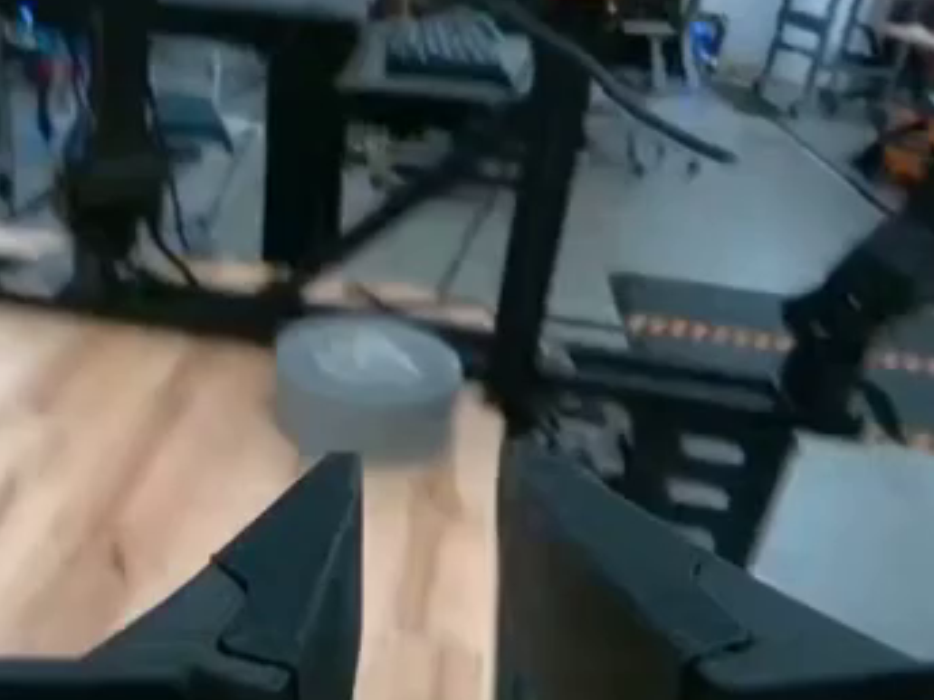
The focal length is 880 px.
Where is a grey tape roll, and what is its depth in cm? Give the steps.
Pixel: (370, 375)
Opposite edges: (278, 383), (457, 392)
Span in the image = √((457 - 278)² + (392 - 383)²) = 179 px
Real span ≈ 12.8 cm
Distance from the camera = focal length · real span / span in the image = 880 · 12.8 / 179 = 62.9 cm
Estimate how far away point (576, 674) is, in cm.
7.9
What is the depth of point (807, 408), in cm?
70.1
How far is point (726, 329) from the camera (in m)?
2.671
